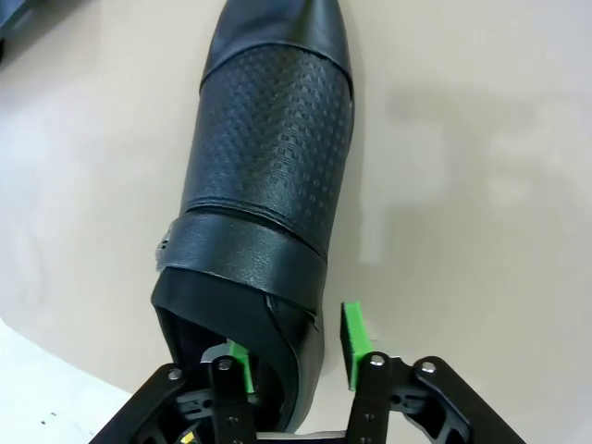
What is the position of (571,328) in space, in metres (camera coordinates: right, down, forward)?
(0.175, 0.063, 0.154)

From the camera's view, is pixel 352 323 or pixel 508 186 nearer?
pixel 352 323

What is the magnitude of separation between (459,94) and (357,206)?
0.270ft

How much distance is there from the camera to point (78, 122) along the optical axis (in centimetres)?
23.5

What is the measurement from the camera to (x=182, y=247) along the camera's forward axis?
0.345 feet

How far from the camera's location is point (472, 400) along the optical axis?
0.079 m

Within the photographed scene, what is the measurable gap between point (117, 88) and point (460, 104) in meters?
0.232

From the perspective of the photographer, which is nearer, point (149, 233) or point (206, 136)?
point (206, 136)

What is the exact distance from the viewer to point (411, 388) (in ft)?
0.304

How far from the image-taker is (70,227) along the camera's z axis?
0.273m

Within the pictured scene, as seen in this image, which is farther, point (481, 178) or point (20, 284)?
point (20, 284)

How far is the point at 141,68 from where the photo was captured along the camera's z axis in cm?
20.1

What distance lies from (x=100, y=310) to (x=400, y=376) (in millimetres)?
301

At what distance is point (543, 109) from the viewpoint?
0.436ft

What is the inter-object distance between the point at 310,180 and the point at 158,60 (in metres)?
0.160

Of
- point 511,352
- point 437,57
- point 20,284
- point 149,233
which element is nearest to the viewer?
point 437,57

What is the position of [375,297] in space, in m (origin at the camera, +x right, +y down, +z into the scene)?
(0.047, 0.040, 0.193)

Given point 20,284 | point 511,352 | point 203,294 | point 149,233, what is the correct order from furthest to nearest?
1. point 20,284
2. point 149,233
3. point 511,352
4. point 203,294

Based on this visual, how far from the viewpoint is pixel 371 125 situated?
0.167 metres

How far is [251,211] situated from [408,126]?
10.2 cm

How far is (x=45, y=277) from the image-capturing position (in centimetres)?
31.9

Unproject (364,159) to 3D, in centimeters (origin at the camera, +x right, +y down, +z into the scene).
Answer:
(3.7, -3.7, 17.3)

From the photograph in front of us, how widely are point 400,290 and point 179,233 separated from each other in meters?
0.131
